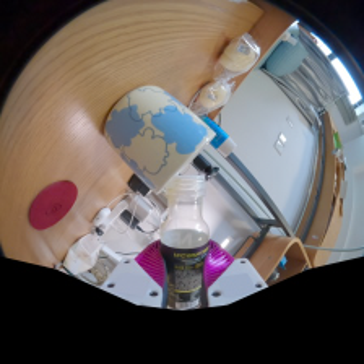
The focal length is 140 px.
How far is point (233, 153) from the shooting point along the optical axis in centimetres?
40.2

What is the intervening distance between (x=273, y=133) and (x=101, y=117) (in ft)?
3.18

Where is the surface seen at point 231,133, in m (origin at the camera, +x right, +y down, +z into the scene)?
(0.252, -0.244, 0.678)

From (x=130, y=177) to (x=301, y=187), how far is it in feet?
3.58

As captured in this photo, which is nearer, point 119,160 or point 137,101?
point 137,101

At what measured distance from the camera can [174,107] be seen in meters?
0.10

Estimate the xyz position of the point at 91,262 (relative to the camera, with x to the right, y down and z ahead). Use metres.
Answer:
(-0.259, 0.231, 0.287)

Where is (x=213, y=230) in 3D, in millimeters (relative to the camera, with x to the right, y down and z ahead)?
(135, 213, 587)

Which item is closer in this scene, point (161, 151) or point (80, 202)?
point (161, 151)

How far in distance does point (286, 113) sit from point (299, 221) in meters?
0.88

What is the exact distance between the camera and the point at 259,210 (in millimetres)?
631

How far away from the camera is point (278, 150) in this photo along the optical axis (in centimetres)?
74.3

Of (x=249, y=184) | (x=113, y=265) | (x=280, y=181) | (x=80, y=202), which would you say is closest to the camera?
(x=80, y=202)

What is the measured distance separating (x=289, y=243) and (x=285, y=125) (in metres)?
0.88

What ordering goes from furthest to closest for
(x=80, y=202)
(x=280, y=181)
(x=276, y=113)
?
(x=276, y=113)
(x=280, y=181)
(x=80, y=202)

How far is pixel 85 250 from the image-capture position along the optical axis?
0.894 ft

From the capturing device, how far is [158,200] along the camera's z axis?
1.371 feet

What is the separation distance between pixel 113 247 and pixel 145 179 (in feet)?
1.76

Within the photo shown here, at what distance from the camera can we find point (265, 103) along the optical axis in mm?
790

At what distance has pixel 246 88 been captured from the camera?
76.9 cm

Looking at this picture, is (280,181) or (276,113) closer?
(280,181)

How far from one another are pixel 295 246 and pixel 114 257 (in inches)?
28.24

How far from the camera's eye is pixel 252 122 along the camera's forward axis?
72.3 cm
